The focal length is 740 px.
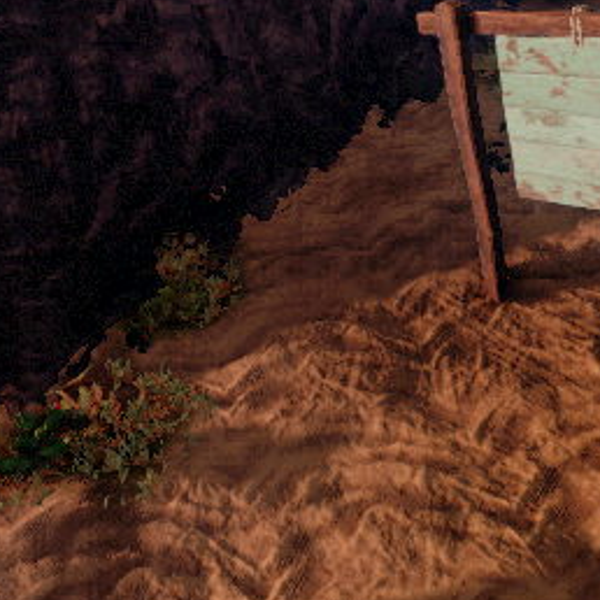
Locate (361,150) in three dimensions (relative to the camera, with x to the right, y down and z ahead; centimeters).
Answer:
(67, -173, 846)

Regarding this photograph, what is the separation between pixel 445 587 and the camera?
4.12 meters

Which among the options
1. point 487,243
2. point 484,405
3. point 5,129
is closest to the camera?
point 484,405

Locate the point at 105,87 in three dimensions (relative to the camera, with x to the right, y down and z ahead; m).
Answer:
(-1.93, -2.11, 6.97)

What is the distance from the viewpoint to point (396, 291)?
615 centimetres

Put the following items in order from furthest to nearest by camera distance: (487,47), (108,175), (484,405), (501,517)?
(487,47), (108,175), (484,405), (501,517)

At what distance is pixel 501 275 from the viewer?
5765 mm

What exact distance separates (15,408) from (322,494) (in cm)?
230

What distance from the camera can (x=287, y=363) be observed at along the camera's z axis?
565cm

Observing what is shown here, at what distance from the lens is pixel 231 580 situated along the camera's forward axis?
4.38m

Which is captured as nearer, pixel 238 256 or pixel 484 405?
pixel 484 405

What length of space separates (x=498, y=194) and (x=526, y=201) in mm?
248

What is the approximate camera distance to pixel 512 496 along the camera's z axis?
450 cm

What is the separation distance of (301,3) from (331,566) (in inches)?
272

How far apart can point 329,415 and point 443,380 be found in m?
0.79

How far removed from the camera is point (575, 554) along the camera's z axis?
4.18 m

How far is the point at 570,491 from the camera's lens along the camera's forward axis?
14.7ft

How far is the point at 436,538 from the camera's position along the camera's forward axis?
14.3 feet

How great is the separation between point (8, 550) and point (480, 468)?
2.77 m

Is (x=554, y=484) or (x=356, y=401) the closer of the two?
(x=554, y=484)

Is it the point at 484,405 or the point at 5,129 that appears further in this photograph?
the point at 5,129

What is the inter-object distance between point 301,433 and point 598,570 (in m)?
1.77

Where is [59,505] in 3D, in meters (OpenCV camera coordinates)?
(-1.52, 1.25, 4.81)
